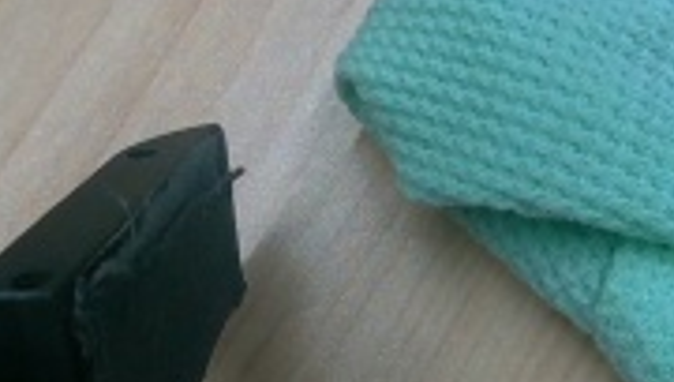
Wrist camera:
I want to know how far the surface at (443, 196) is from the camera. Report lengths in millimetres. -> 83 millimetres
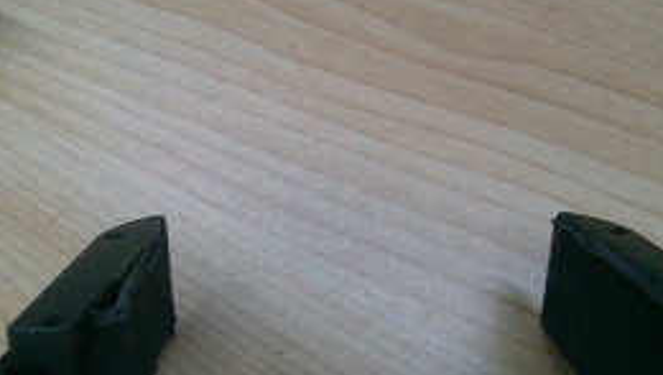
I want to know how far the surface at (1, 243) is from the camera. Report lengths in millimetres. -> 110 millimetres
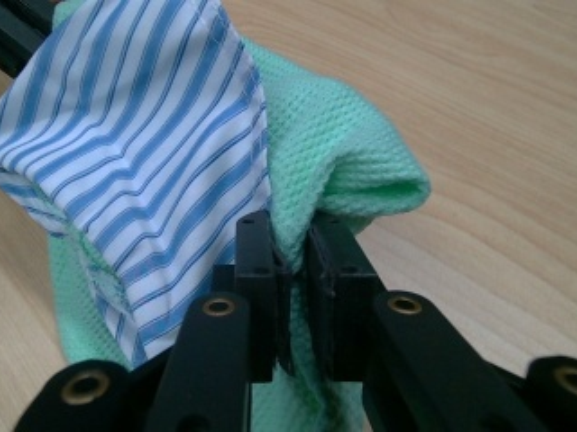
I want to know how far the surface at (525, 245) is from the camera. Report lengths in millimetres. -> 174 millimetres
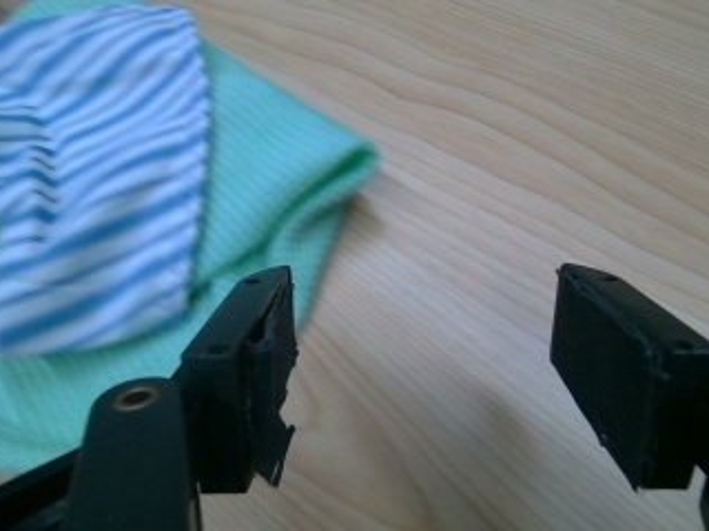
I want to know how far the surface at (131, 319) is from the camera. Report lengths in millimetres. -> 132 millimetres
